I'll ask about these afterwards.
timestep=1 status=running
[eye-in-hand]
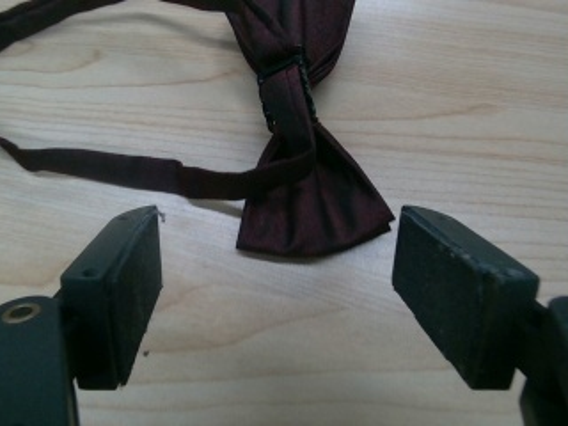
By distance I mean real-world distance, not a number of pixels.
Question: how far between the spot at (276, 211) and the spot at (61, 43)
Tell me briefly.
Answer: About 13.3 cm.

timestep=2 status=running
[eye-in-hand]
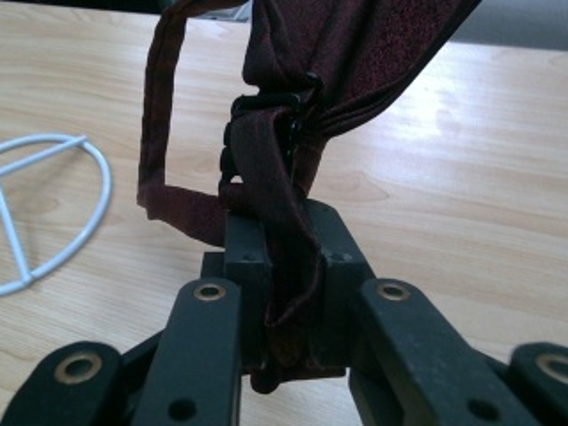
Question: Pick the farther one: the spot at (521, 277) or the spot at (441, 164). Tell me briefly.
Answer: Looks like the spot at (441, 164).

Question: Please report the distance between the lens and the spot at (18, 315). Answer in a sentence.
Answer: It's about 20.6 cm away.

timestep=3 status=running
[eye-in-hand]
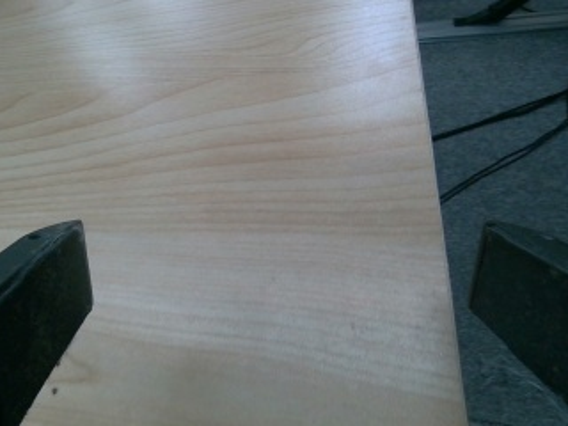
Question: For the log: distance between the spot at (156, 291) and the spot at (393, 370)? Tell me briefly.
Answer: Estimated: 7.7 cm.

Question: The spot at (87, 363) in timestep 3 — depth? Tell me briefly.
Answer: 11.7 cm or so.

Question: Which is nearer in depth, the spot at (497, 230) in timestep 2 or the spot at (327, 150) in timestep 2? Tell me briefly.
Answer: Should be the spot at (497, 230) in timestep 2.

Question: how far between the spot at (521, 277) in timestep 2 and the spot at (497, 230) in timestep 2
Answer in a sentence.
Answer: That's roughly 3.1 cm.

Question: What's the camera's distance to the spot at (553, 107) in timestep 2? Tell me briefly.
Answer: Around 29.7 cm.

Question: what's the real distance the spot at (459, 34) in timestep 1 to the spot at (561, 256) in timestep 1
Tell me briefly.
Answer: 10.5 cm or so.

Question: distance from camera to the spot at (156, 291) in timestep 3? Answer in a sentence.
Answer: It's about 12.7 cm away.

